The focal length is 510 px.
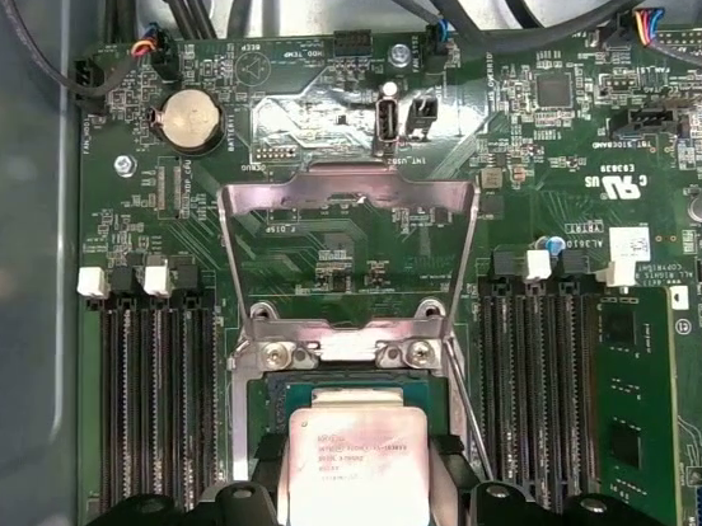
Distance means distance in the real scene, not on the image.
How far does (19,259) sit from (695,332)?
0.690ft

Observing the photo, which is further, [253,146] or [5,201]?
[253,146]

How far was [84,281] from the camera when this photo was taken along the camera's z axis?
0.485 feet

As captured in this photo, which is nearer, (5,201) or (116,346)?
(5,201)

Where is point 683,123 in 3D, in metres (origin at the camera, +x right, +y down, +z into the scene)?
(0.110, -0.046, 0.169)

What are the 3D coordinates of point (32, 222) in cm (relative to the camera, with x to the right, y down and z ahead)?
(-9.6, -1.2, 14.6)

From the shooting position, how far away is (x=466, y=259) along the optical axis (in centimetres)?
16.8

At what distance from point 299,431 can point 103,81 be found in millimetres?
135

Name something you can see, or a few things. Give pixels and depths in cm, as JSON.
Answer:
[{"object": "green expansion card", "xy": [636, 419], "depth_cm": 14.4}, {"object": "thin locking lever rod", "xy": [469, 414], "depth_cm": 16.3}, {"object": "cpu cover", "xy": [352, 179], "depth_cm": 16.8}]

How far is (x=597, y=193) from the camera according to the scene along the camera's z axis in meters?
0.170

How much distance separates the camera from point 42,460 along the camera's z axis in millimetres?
148

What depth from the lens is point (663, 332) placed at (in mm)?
135

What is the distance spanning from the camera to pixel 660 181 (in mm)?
171

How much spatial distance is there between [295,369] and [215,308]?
1.31 inches

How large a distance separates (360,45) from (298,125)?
0.113ft

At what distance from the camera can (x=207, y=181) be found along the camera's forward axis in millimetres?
168

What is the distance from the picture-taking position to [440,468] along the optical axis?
5.49 inches
